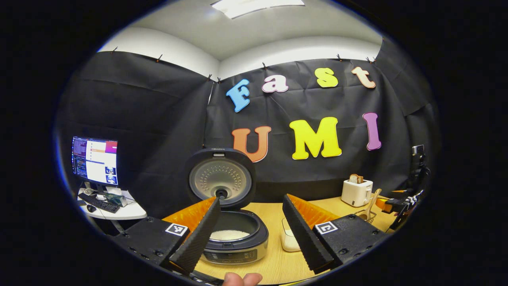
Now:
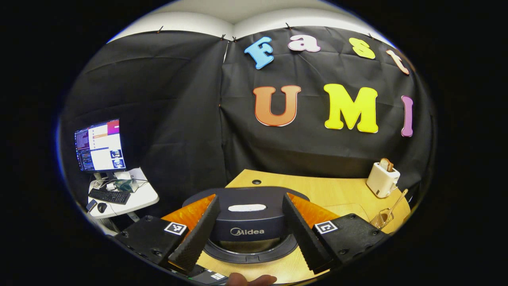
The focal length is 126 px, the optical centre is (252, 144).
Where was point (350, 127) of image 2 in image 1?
[314, 155]
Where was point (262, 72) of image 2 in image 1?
[240, 114]
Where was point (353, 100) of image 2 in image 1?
[315, 131]
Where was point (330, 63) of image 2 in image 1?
[295, 101]
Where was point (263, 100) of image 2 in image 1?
[240, 140]
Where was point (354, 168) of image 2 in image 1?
[325, 189]
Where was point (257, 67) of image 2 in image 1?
[235, 110]
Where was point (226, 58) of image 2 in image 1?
[210, 100]
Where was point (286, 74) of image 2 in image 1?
[259, 116]
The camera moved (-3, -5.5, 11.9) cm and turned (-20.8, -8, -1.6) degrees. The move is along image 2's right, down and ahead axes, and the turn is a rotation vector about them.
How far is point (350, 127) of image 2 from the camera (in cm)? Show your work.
In image 1: (314, 155)
Lens distortion: too large to triangulate
Depth by eye ≈ 51.7 cm
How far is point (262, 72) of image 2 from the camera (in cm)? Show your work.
In image 1: (240, 114)
Lens distortion: too large to triangulate
Depth by eye ≈ 72.6 cm
